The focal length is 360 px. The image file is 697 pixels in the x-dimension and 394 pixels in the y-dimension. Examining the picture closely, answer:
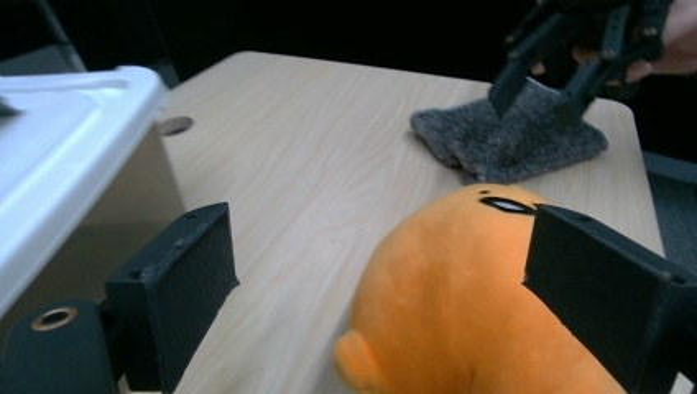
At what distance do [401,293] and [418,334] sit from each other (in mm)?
19

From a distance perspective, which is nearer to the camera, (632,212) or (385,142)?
(632,212)

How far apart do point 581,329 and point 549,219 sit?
26 millimetres

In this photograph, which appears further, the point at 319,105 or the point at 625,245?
the point at 319,105

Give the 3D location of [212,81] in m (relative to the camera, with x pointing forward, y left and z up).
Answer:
(0.549, 0.210, 0.179)

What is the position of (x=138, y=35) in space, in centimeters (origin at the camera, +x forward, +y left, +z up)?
(226.3, 134.1, 103.7)

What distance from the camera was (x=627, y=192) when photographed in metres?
0.320

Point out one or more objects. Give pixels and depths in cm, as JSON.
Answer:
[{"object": "plush", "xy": [461, 302], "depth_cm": 13.8}]

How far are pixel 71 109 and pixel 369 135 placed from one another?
0.905 ft

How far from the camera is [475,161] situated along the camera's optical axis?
32.3 cm

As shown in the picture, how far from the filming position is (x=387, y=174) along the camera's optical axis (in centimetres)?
35.6

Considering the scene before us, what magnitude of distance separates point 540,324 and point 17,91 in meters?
0.329

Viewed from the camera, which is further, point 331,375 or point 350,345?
point 331,375

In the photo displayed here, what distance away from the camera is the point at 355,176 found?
35.7 centimetres

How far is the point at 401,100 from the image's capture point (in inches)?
18.51

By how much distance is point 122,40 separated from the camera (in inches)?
86.07

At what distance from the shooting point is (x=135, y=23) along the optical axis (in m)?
2.224

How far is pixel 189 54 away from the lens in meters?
1.497
